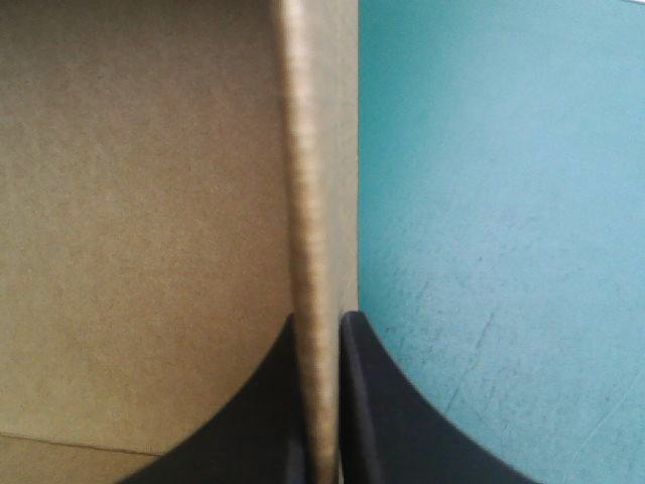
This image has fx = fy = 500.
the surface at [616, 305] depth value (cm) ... 33
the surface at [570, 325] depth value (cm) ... 33
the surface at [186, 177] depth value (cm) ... 16
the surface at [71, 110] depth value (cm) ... 16
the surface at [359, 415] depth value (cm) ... 8
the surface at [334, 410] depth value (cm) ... 9
